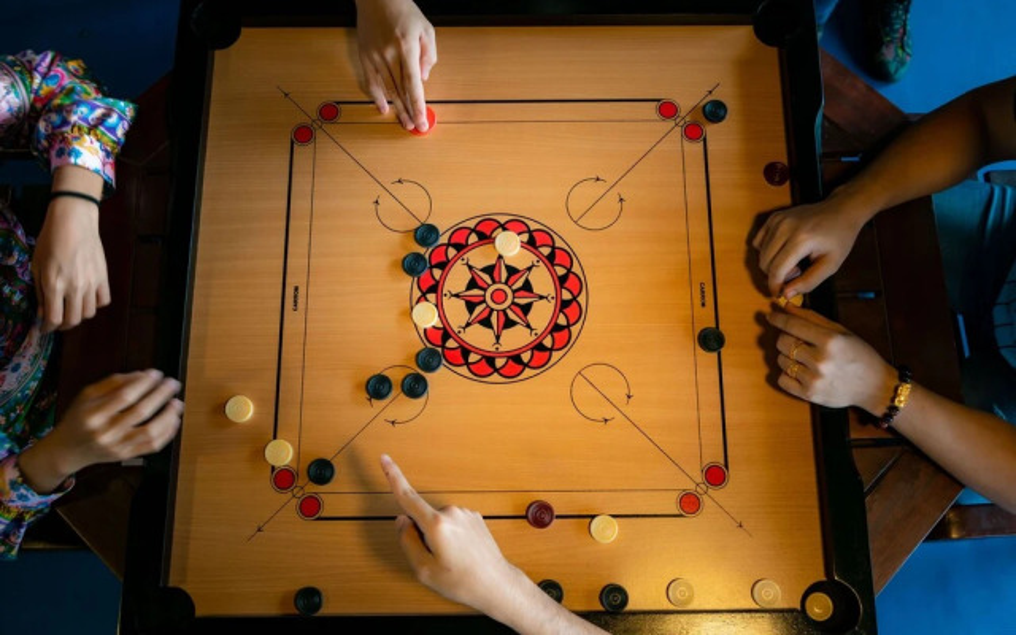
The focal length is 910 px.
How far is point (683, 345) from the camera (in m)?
1.038
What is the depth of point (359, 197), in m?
1.080
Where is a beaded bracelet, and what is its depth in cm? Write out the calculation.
Pixel: (897, 397)
Edges: (883, 429), (908, 369)
Size in the image = √((908 − 883)² + (429 − 369)²) = 65 px
Real size ≈ 7.3 cm
Depth = focal length × real size / size in the image = 910 × 7.3 / 65 = 102.2 cm
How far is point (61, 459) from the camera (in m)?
0.992
